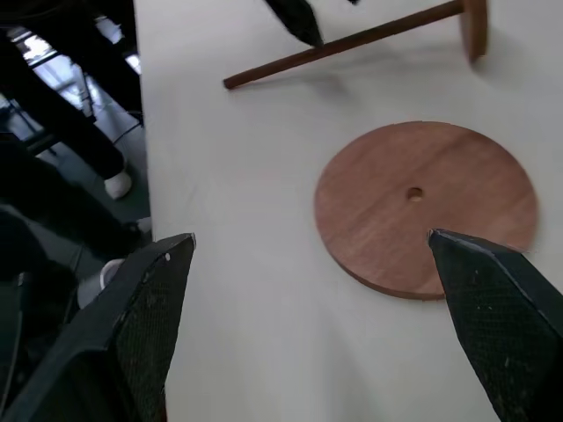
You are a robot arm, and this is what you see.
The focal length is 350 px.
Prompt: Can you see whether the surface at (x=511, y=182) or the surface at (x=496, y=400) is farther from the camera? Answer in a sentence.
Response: It's the surface at (x=511, y=182).

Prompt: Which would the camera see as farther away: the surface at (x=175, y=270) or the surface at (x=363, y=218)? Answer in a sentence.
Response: The more distant is the surface at (x=363, y=218).

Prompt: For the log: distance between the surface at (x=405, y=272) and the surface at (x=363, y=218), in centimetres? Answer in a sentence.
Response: That's roughly 4.7cm.

